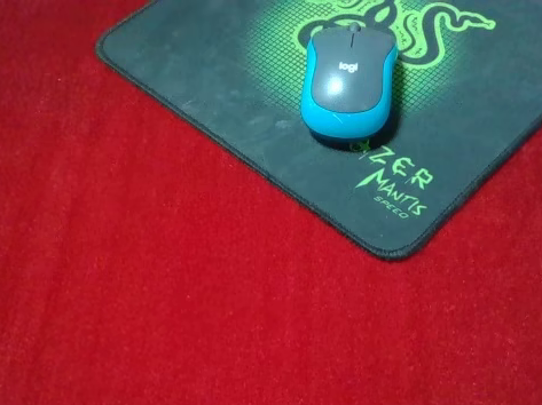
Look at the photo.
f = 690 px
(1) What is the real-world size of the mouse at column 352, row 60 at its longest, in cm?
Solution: 7.8 cm
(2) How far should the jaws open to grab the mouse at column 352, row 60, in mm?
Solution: 52 mm
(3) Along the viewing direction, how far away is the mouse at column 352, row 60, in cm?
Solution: 42.3 cm
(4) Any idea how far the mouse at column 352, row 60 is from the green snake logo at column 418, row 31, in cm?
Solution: 9.0 cm
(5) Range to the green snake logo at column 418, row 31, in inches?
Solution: 19.1 in
